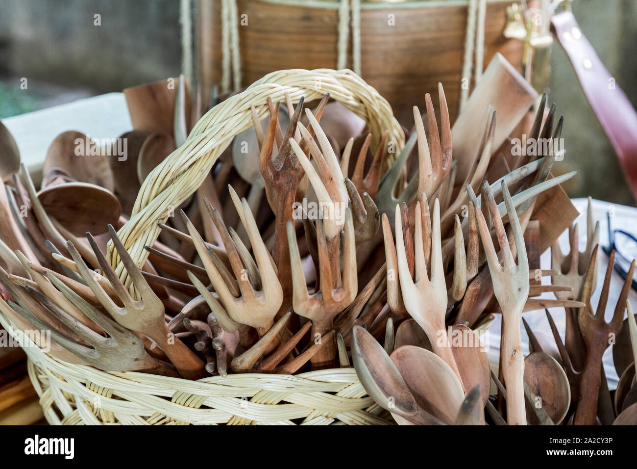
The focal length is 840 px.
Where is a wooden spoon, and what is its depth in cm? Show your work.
Location: (384, 379)
Edge pixels: (352, 334), (420, 424)
Size in the image = √((420 - 352)² + (424 - 334)²) = 113 px
Physical size ≈ 8.0 cm
Distance from the camera = focal length · physical size / size in the image = 840 · 8.0 / 113 = 59.5 cm
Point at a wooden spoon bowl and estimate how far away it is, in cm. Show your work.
Location: (81, 207)
Edge pixels: (37, 197), (119, 215)
Size in the image = √((119 - 37)² + (215 - 197)²) = 84 px
Physical size ≈ 7.6 cm
Distance from the camera = focal length · physical size / size in the image = 840 · 7.6 / 84 = 76.0 cm
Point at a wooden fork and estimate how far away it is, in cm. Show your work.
Location: (507, 298)
Edge pixels: (502, 183), (519, 424)
Size in the image = √((519 - 502)² + (424 - 183)²) = 242 px
Physical size ≈ 17.9 cm
Distance from the camera = focal length · physical size / size in the image = 840 · 17.9 / 242 = 62.1 cm
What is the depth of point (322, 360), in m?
0.66
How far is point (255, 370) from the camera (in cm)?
64.3
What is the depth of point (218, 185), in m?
0.89
